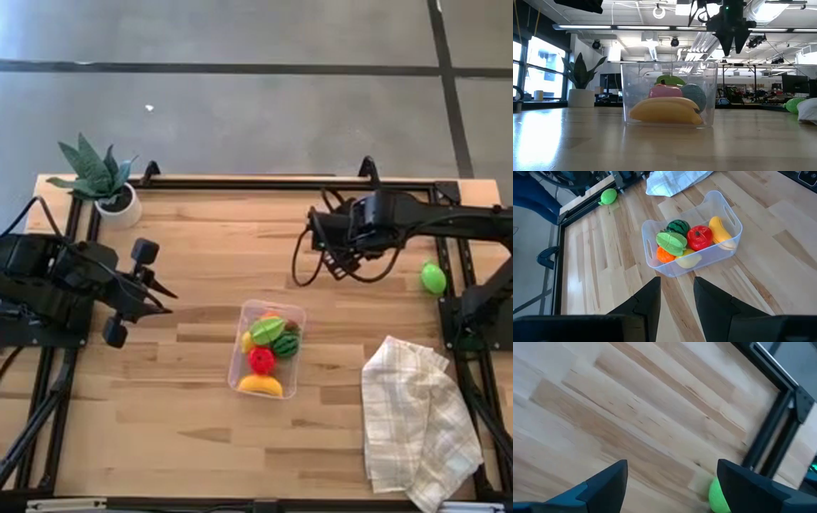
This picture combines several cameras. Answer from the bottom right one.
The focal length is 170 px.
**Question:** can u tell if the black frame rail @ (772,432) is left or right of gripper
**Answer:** right

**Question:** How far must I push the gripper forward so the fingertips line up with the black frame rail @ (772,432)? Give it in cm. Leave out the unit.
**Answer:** 24.7

